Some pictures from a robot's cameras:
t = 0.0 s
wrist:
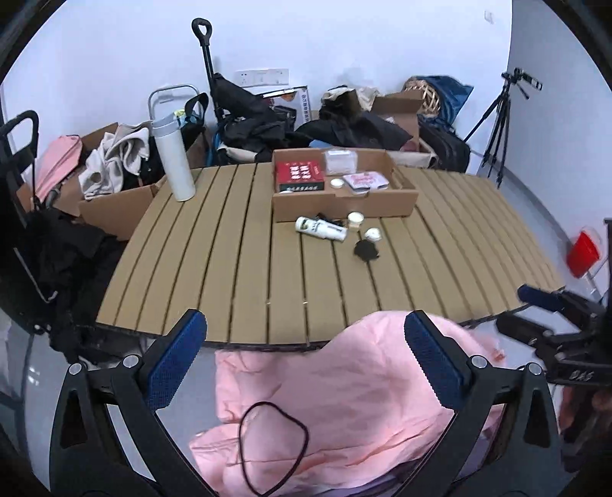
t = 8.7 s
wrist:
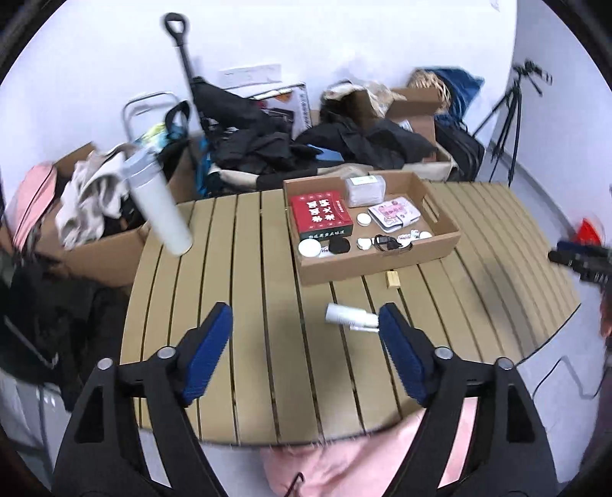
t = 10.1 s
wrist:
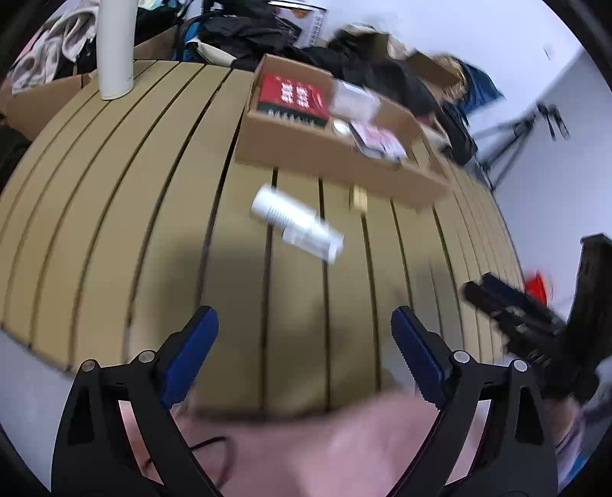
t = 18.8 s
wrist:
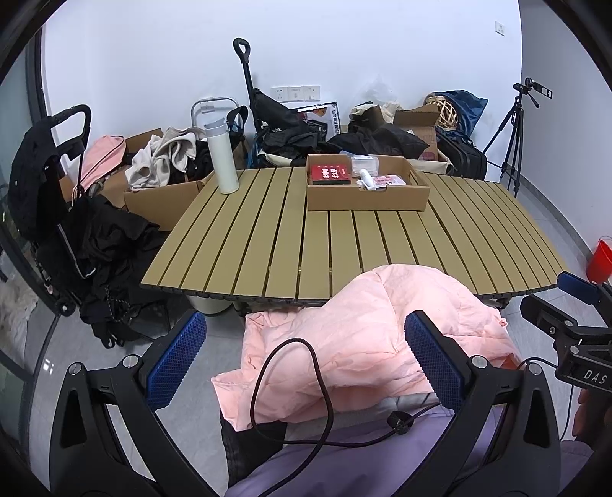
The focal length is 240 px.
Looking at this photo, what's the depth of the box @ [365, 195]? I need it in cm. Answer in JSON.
{"answer_cm": 52.8}
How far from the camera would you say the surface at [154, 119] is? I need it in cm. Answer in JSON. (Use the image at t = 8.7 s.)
{"answer_cm": 74.9}
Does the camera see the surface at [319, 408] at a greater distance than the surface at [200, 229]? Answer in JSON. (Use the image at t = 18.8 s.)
{"answer": false}
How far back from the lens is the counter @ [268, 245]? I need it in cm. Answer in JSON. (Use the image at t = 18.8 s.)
{"answer_cm": 48.3}
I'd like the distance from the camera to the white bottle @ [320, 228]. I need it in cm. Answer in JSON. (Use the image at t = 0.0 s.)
{"answer_cm": 42.9}
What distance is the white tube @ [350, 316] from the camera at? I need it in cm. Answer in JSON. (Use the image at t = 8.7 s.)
{"answer_cm": 32.7}
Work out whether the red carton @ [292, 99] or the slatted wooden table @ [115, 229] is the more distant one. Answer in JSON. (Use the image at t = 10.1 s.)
{"answer": "red carton"}
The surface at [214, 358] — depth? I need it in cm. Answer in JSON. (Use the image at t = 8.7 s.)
{"answer_cm": 8.5}
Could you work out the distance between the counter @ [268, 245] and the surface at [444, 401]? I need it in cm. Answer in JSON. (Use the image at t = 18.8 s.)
{"answer_cm": 44.5}
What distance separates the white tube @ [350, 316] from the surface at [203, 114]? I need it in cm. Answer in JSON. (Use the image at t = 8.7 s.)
{"answer_cm": 71.7}
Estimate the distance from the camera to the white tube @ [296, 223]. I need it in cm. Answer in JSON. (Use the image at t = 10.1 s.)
{"answer_cm": 21.6}
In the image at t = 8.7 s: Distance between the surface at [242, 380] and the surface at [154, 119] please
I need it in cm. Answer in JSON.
{"answer_cm": 101.4}
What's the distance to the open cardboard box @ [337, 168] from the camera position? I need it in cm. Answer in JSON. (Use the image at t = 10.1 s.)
{"answer_cm": 26.5}
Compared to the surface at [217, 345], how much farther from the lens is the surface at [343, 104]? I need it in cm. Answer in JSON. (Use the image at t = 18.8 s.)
{"answer_cm": 23.7}
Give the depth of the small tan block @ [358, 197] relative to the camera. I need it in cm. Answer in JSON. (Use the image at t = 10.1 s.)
{"answer_cm": 28.4}
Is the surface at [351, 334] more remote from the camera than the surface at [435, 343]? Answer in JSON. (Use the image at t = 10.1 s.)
{"answer": true}
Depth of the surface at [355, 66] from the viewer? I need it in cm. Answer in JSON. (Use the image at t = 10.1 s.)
{"answer_cm": 56.0}
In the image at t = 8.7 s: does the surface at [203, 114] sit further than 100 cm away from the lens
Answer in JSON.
{"answer": false}
